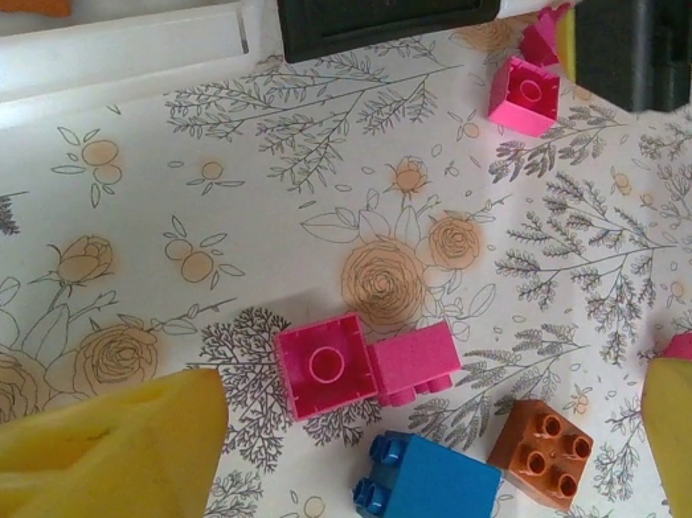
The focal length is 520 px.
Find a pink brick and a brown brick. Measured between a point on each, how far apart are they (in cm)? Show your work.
Pink brick: at (414, 362), depth ~ 19.2 cm
Brown brick: at (541, 451), depth ~ 21.0 cm
Difference across the image ~ 6.7 cm
Depth difference = 21.0 - 19.2 = 1.8 cm
Distance = sqrt(difference across the image**2 + depth difference**2) = sqrt(6.7**2 + 1.8**2) = 6.9 cm
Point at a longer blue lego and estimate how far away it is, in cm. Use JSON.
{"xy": [421, 479], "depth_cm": 17.8}
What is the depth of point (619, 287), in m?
0.278
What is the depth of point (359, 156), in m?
0.250
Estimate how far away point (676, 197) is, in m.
0.318
